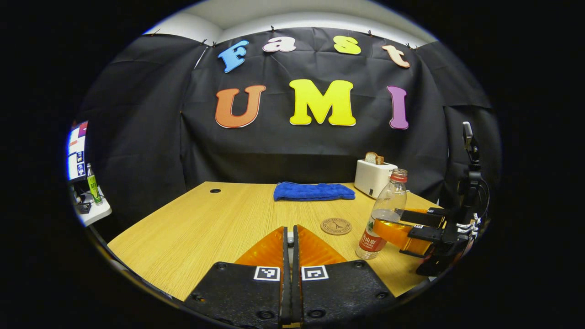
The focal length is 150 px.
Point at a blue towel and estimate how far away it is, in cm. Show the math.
Position in the image: (289, 191)
Edges: (274, 191), (353, 191)
Apparent size = 353 − 274 = 79 px
Actual size ≈ 33.0 cm
Depth = focal length × actual size / apparent size = 150 × 33.0 / 79 = 62.7 cm
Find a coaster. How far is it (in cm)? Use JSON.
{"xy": [336, 226], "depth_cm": 34.8}
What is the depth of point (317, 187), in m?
0.637
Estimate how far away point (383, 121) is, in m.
0.641
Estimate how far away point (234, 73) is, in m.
0.705
